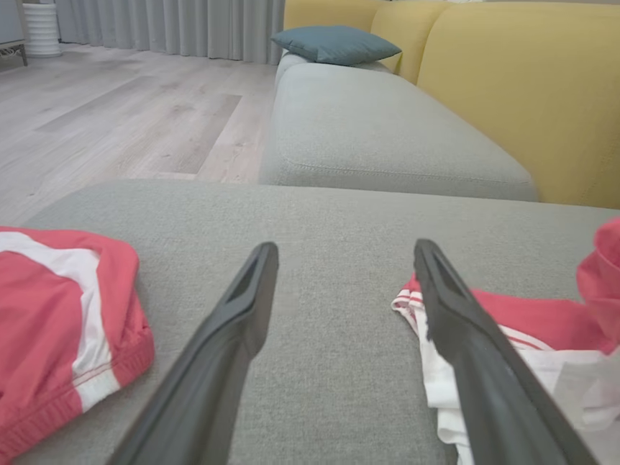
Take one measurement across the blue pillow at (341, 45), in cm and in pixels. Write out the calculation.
Physical size: about 65.3 cm
Edges: (271, 37), (400, 52)
Size in the image = sqrt((400 - 271)^2 + (52 - 37)^2) = 130 px
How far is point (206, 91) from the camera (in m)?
2.27
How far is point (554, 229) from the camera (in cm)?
42.8
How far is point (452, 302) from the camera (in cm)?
7.9
